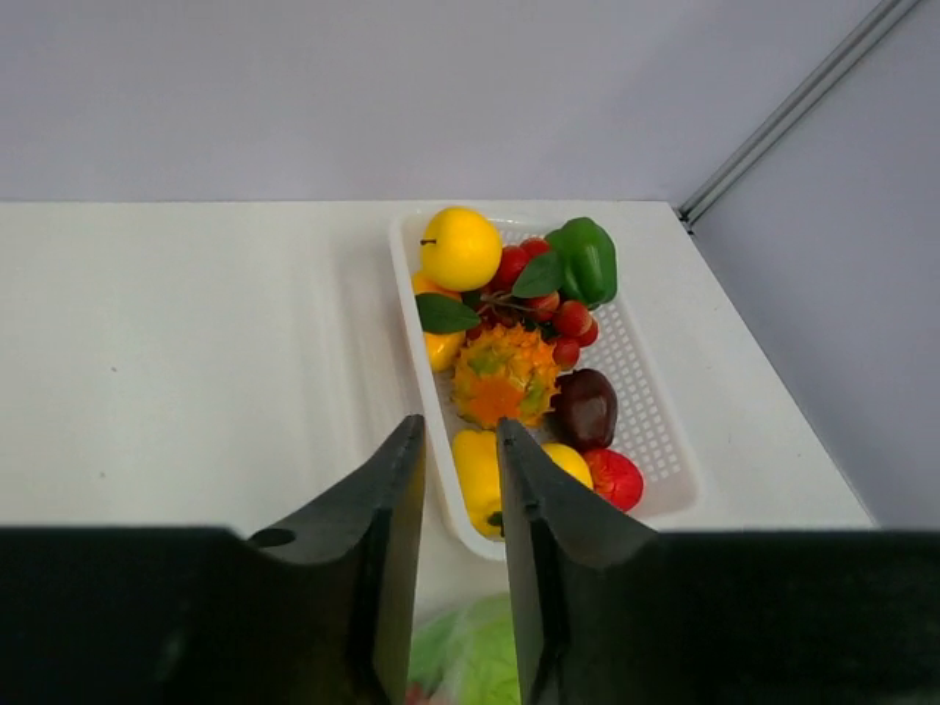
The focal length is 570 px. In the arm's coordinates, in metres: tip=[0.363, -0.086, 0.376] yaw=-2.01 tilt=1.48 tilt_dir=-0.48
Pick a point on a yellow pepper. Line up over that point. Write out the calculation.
Yellow pepper: pixel (475, 447)
Going straight down, the gripper lands at: (280, 639)
Gap right in the picture ≈ 0.128 m
Gap up in the picture ≈ 0.154 m
Picture right, in the arm's axes = (cos(yaw), sin(yaw)) = (cos(-2.01), sin(-2.01)) = (-0.425, -0.905)
Picture up, in the arm's axes = (-sin(yaw), cos(yaw)) = (0.905, -0.425)
Move = gap right × picture right + gap up × picture up = 0.128 × (-0.425, -0.905) + 0.154 × (0.905, -0.425) = (0.085, -0.181) m
Goal = tip + move = (0.363, -0.086) + (0.085, -0.181) = (0.448, -0.267) m
Length of the move = √(0.085² + (-0.181)²) = 0.200 m
Lined up before the move (within 0.02 m)? 0.200 ≥ 0.02, so no
